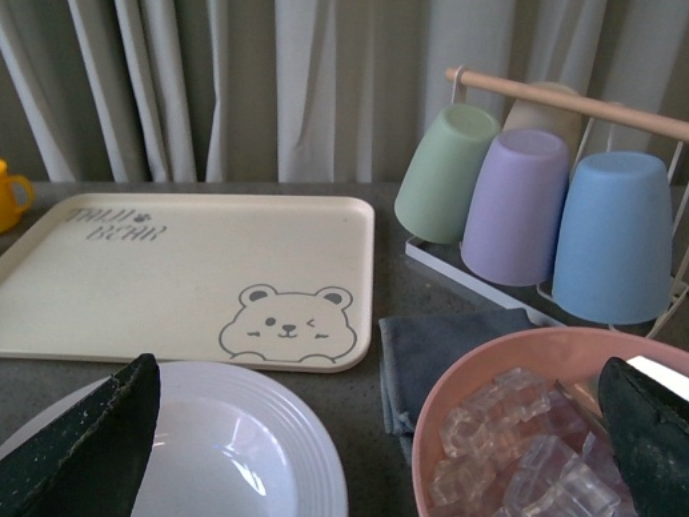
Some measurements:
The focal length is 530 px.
Q: From this vantage point, how far off is pixel [81, 9]?
A: Around 55.6 cm
Q: How far into the scene is pixel [605, 332], counting from the camera?
A: Around 30.7 cm
Q: What distance is there between pixel [605, 332] and pixel [517, 184]?
A: Around 12.0 cm
Q: From the camera, how far is pixel [517, 184]?
A: Around 37.5 cm
Q: Would you say pixel [16, 212] sits under 120 cm away from the camera? (Y/N)
A: Y
